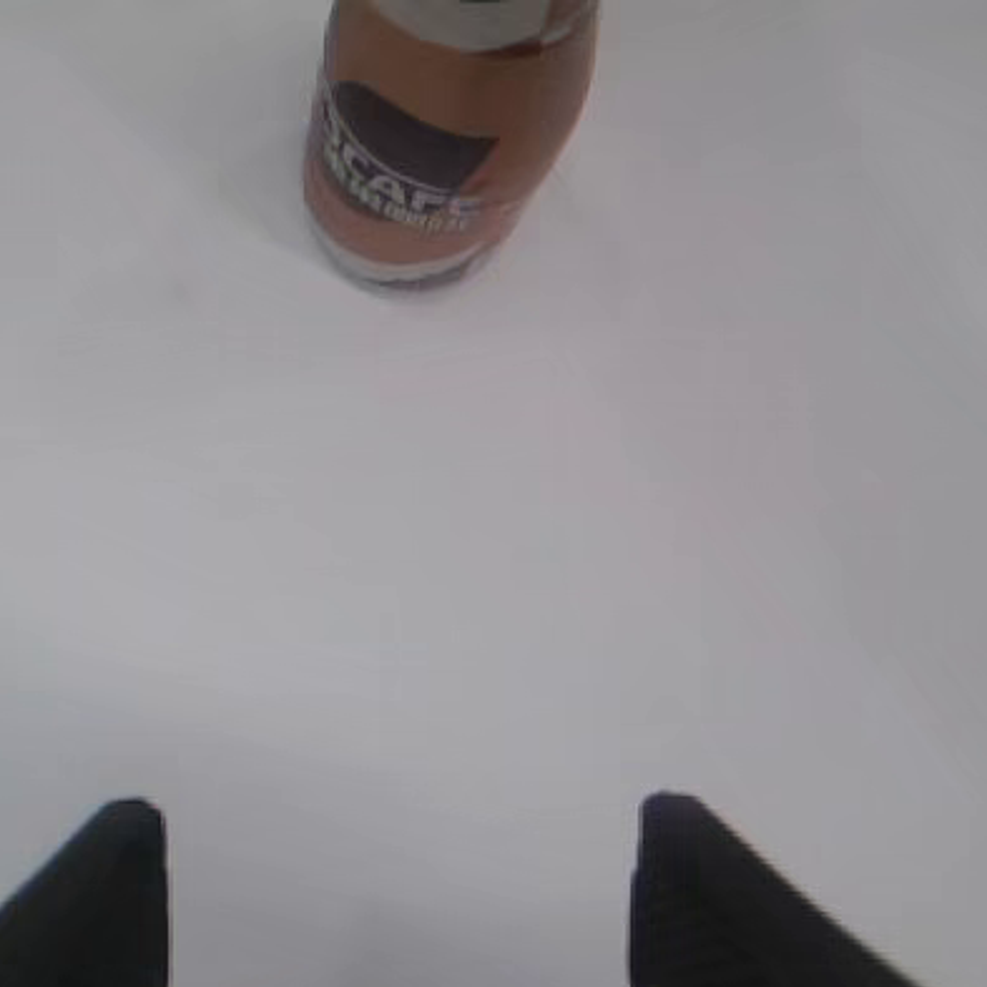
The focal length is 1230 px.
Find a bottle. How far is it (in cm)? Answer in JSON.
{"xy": [448, 99], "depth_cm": 22.5}
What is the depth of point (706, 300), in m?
0.326
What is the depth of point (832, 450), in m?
0.326
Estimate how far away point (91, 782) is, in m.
0.286
